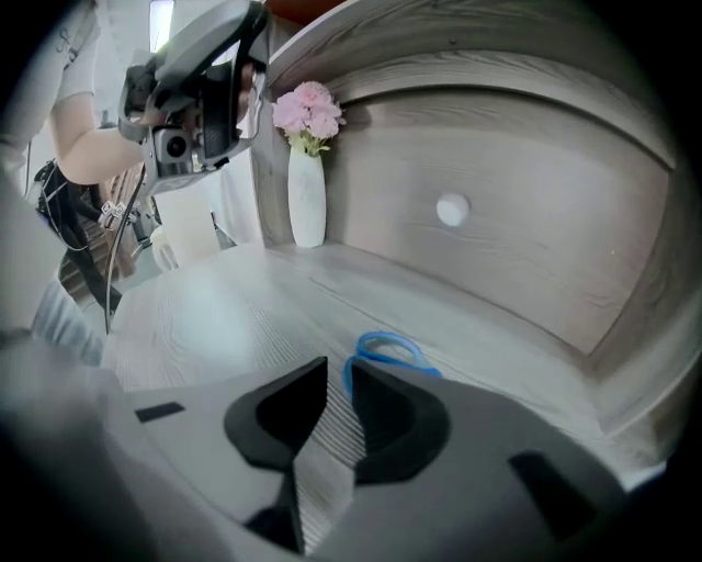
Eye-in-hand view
Question: the camera and the surface at (444, 329) less than 40 centimeters apart? Reply YES or NO.
Answer: YES

Question: How far away from the viewer does the surface at (438, 291) sit?
Answer: approximately 22.8 centimeters

Question: please estimate depth for the surface at (349, 335)
Answer: approximately 16.3 centimeters

Question: Does the surface at (444, 282) lie beyond 12 centimeters of the camera? Reply YES or NO.
Answer: YES

Question: How far is the surface at (349, 335) to the surface at (297, 358)?
Answer: approximately 5.5 centimeters

Question: What is the depth value of the surface at (400, 208)?
Answer: approximately 25.2 centimeters

Question: Please report the distance between the lens and the surface at (490, 296).
Answer: approximately 20.2 centimeters

Question: i need the depth for the surface at (297, 358)
Answer: approximately 14.0 centimeters

